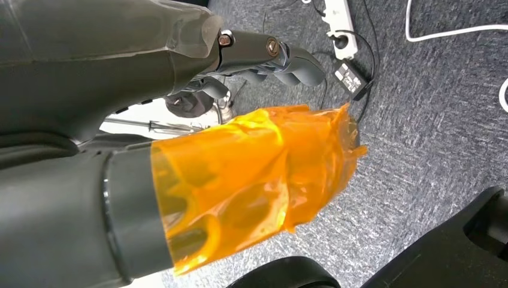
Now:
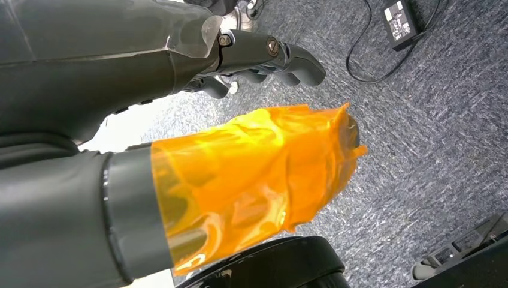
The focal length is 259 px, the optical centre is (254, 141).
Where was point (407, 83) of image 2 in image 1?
[376, 123]
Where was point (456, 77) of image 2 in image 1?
[414, 107]
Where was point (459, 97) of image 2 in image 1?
[424, 122]
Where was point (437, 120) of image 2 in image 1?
[414, 147]
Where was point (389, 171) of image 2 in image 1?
[394, 207]
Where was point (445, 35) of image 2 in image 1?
[389, 78]
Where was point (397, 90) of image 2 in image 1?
[371, 131]
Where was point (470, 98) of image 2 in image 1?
[433, 120]
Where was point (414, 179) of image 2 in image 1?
[419, 207]
